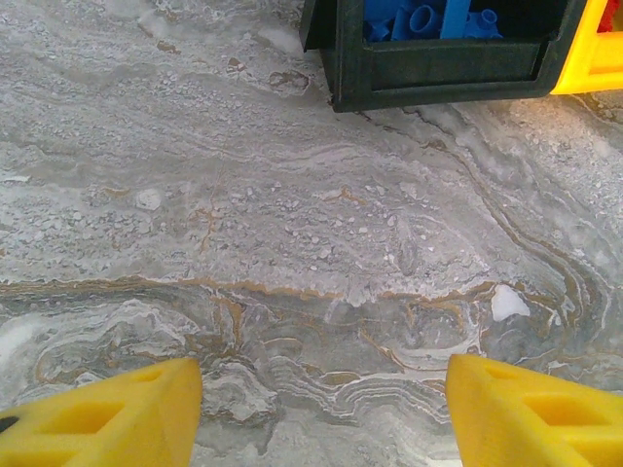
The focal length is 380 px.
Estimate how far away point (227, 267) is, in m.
0.17
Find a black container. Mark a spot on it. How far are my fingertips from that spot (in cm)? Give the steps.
Where the fingertips would meet: at (321, 377), depth ~ 9.3 cm
Black container: at (377, 75), depth ~ 16.7 cm
Forward = object depth - fingertip depth = 16.7 - 9.3 = 7.4 cm
Right of the fingertips ~ 2.5 cm
Down from the fingertips ~ -10.5 cm
Straight-line distance = sqrt(forward**2 + right**2 + down**2) = sqrt(7.4**2 + 2.5**2 + (-10.5)**2) = 13.1 cm
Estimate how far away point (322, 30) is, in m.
0.19
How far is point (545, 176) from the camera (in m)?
0.22
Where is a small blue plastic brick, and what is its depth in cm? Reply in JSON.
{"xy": [481, 26], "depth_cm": 19.6}
